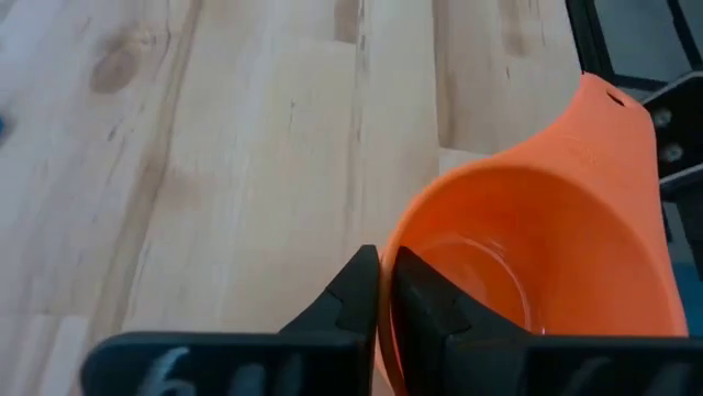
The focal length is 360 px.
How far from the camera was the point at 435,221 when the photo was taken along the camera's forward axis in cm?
12.1

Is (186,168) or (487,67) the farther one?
(487,67)

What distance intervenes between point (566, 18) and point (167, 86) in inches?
9.69

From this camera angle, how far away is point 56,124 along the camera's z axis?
148 millimetres

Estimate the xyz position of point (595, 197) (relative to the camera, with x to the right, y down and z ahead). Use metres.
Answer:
(0.075, -0.001, 0.109)

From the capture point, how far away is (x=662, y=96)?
164 millimetres

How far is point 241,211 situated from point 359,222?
0.165 ft

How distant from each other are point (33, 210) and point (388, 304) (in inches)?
5.52

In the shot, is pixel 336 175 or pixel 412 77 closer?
pixel 336 175

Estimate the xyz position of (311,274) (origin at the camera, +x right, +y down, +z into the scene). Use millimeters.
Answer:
(-17, 30, 144)

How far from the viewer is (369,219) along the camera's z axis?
0.157 meters

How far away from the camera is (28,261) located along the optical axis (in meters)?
0.128

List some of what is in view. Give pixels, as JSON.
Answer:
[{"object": "handle", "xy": [615, 110]}]

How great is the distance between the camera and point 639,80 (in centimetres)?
22.0

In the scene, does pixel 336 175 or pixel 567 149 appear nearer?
pixel 567 149

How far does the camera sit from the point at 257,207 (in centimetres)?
15.0

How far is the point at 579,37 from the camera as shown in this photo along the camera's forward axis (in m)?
0.226

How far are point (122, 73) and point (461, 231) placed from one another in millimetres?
164
